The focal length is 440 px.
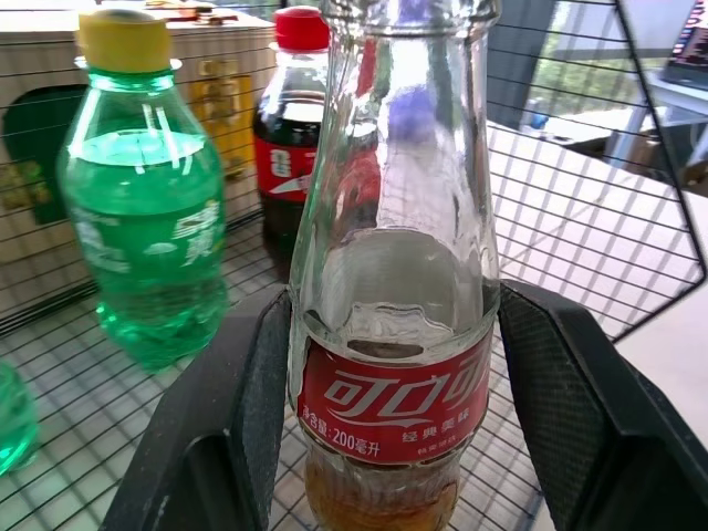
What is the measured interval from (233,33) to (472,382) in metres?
0.301

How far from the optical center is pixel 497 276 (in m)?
0.089

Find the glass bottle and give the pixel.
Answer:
[393, 278]

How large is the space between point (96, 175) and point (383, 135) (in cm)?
13.1

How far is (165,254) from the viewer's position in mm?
181

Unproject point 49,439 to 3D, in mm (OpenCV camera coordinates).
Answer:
(-137, 77, 193)

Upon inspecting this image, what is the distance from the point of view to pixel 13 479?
0.179 meters

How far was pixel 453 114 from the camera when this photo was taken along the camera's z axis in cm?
7.8

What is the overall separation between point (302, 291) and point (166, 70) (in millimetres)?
123

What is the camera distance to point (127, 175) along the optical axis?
0.537ft

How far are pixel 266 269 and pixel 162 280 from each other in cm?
11.8

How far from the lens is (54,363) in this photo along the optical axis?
227 millimetres

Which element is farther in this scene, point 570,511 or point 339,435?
point 339,435

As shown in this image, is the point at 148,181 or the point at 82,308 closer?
the point at 148,181

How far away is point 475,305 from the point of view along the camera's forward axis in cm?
8.5

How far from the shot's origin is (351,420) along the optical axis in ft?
0.298

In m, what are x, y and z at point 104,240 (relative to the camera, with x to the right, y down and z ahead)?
(-0.100, -0.011, 0.172)

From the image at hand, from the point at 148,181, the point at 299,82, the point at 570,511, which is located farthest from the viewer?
the point at 299,82
